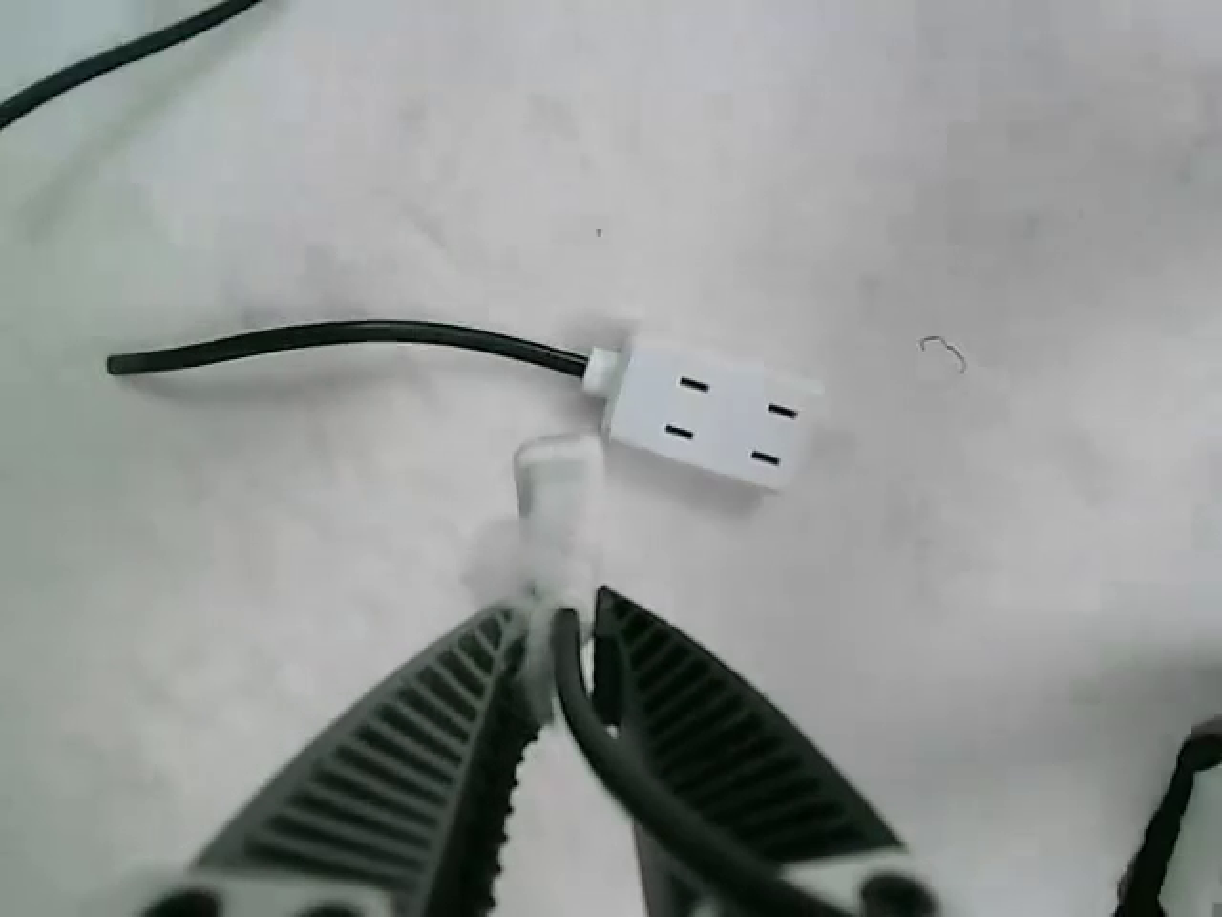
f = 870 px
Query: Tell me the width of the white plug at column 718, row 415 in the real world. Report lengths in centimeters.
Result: roughly 2.8 cm
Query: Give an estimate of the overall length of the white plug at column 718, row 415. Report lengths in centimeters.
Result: roughly 6.1 cm
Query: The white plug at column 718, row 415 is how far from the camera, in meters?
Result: roughly 0.222 m
